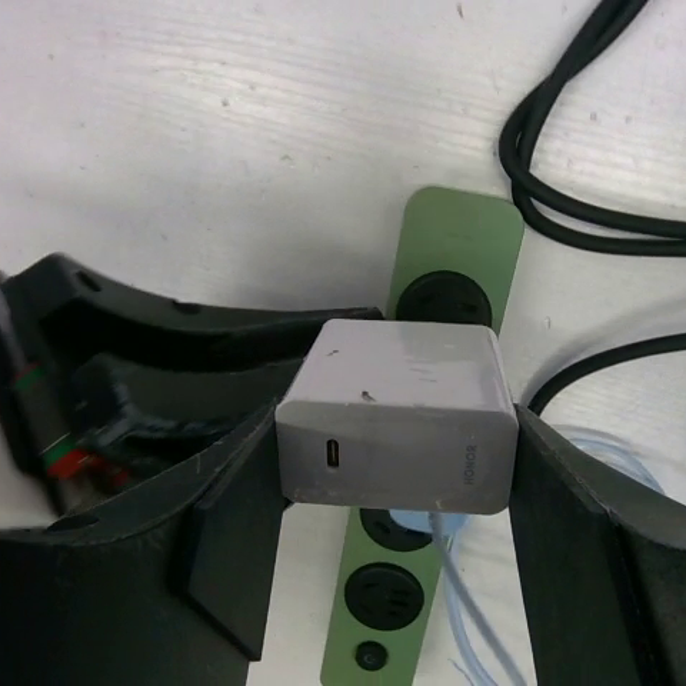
Operator: For a two-finger grasp, how wide is the white charger plug seen at (398, 420)?
Robot: 54 mm
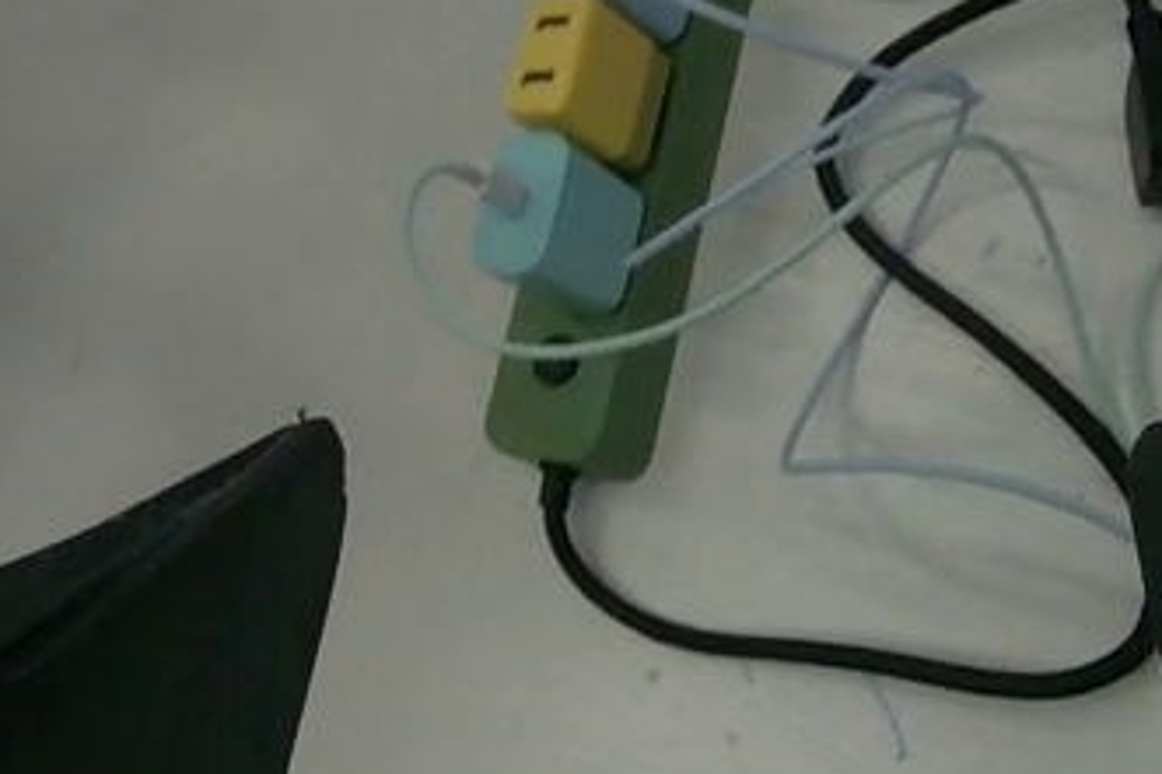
Operator: For a two-finger grasp, how wide is the yellow USB plug seen at (586, 71)?
Robot: 46 mm
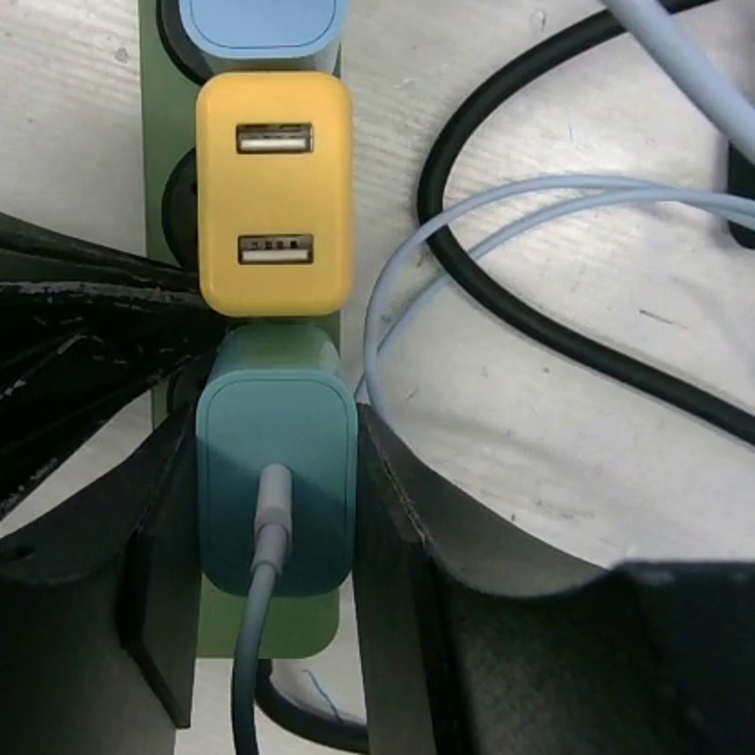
Operator: For a two-finger grasp, how wide is the yellow adapter seen at (276, 251)?
Robot: 25 mm
